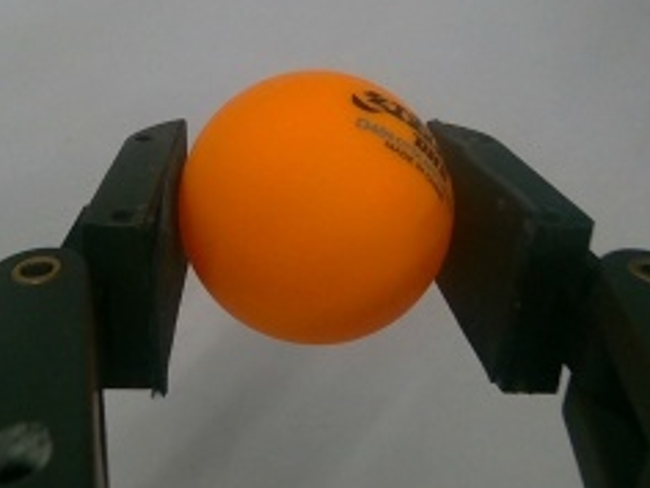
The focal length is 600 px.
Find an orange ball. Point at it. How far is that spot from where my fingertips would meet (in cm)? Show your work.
Where the fingertips would meet: at (298, 173), depth ≈ 11.2 cm
Orange ball: at (315, 186), depth ≈ 7.9 cm
Forward = object depth − fingertip depth = 7.9 − 11.2 = -3.3 cm
Right of the fingertips ≈ -0.1 cm
Down from the fingertips ≈ 0.1 cm
Straight-line distance = √(forward² + right² + down²) = √((-3.3)² + (-0.1)² + 0.1²) = 3.3 cm
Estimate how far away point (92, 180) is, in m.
0.171
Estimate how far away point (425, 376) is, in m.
0.156
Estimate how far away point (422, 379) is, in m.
0.155
